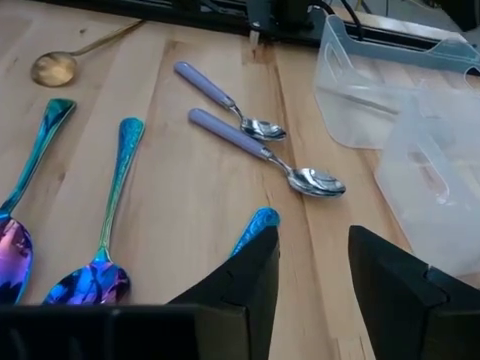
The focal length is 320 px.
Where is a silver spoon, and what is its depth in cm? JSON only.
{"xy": [311, 181], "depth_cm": 27.7}
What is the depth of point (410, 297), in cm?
6.6
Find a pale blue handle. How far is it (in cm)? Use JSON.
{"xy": [184, 69], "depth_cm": 34.5}
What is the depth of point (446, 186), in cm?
23.4
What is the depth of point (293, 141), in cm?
32.5
